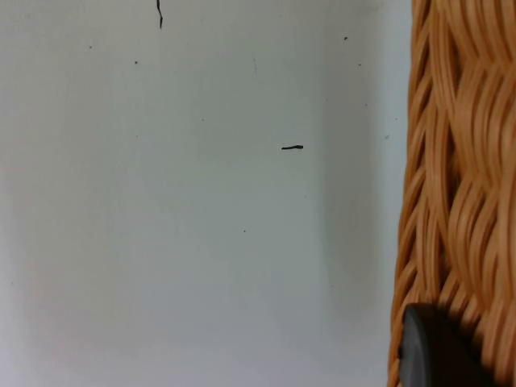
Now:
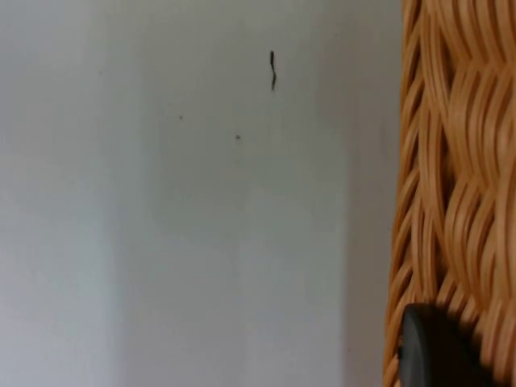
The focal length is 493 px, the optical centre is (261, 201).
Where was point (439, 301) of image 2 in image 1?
moved
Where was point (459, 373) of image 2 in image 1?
on the gripper
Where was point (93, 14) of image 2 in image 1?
out of view
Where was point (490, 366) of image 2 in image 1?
on the gripper
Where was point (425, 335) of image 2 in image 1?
on the gripper
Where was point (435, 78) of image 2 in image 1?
moved
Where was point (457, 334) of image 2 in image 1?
on the gripper
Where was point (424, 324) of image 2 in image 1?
on the gripper
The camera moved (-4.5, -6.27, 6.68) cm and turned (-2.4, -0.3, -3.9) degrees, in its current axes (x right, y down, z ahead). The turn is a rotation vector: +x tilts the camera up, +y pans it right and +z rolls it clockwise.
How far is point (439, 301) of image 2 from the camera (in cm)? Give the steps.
In image 1: it moved, so can't triangulate
Estimated depth ≈ 12.4 cm
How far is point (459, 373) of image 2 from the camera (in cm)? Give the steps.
In image 1: it moves with the camera, so can't triangulate
Estimated depth ≈ 11.0 cm
